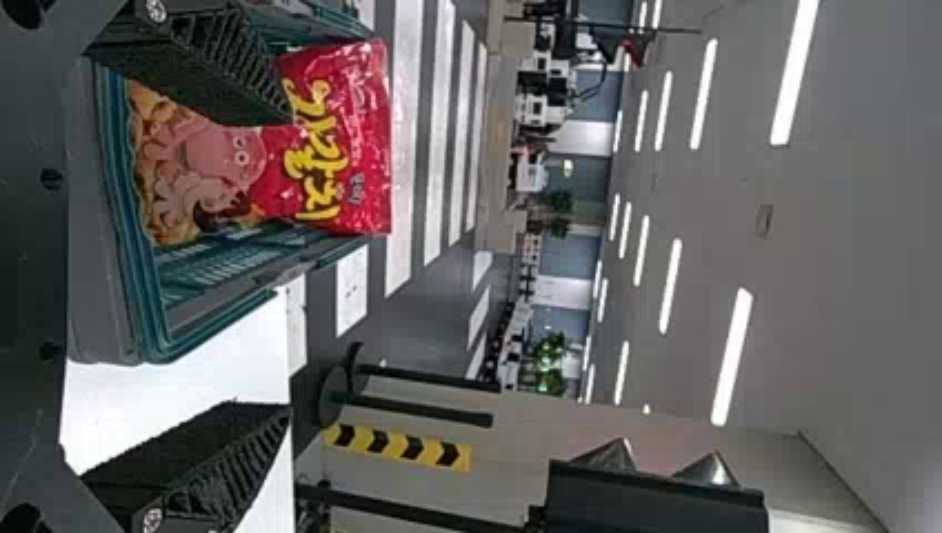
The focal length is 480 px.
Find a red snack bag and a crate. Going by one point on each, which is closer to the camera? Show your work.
Red snack bag: pixel (325, 189), depth ≈ 41.9 cm
Crate: pixel (154, 296), depth ≈ 22.3 cm
Comparison: 22.3 < 41.9
Closer to the camera: crate
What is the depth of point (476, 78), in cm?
557.0
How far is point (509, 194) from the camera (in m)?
9.700
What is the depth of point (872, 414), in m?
2.305
